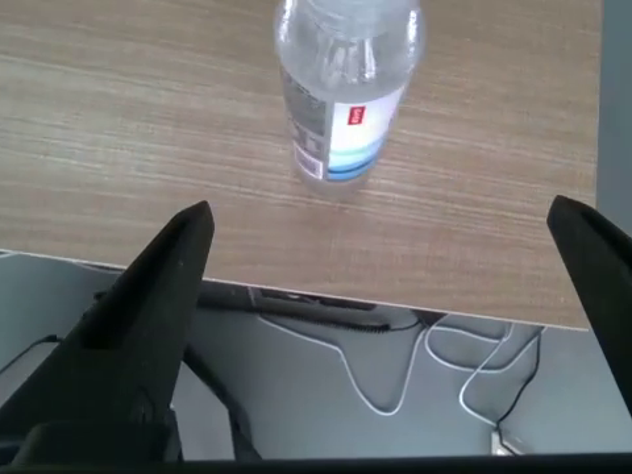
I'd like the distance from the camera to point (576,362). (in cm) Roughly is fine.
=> Approx. 100 cm.
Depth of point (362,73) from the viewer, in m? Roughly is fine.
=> Approx. 0.15 m.
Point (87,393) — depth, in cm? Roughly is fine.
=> Approx. 7 cm.
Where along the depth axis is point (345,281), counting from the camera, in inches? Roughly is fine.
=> Approx. 12 in.
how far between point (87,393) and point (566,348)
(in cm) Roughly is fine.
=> Approx. 116 cm.
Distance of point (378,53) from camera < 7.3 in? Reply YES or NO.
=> YES.
